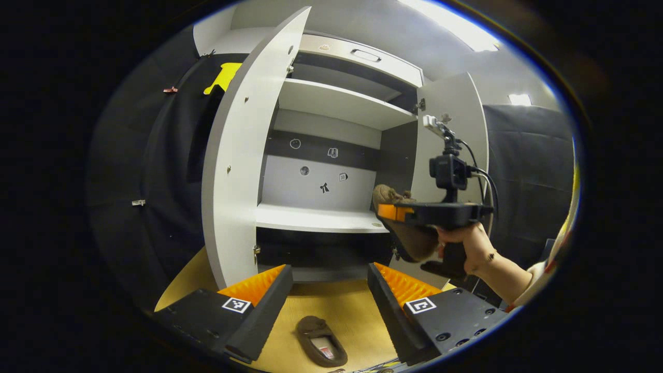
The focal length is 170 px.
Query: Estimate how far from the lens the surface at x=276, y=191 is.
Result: 0.663 m.
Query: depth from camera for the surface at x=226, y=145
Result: 0.139 m.
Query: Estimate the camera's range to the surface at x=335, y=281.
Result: 0.437 m.
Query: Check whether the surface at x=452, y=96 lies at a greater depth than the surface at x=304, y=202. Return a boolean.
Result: False
